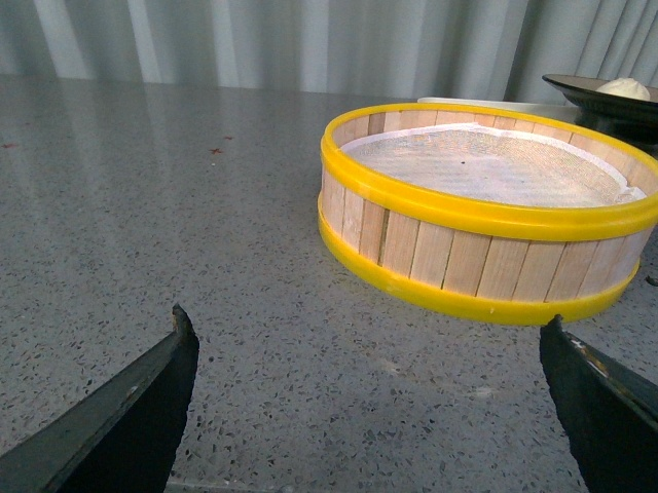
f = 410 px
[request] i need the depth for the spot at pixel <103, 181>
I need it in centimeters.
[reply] About 35.8 cm
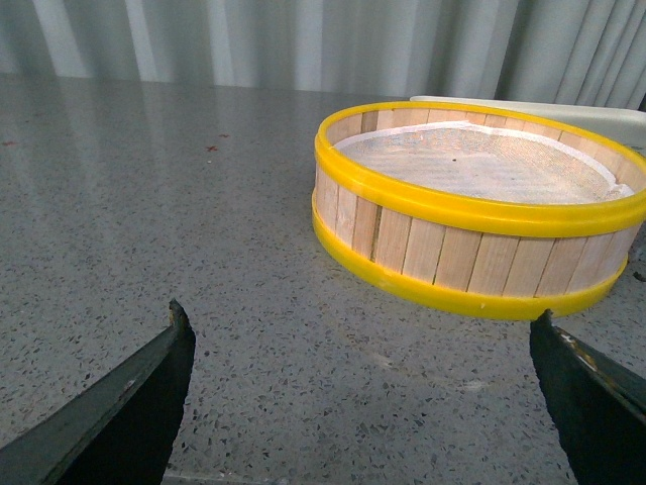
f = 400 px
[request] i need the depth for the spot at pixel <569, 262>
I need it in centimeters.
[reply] About 20.5 cm
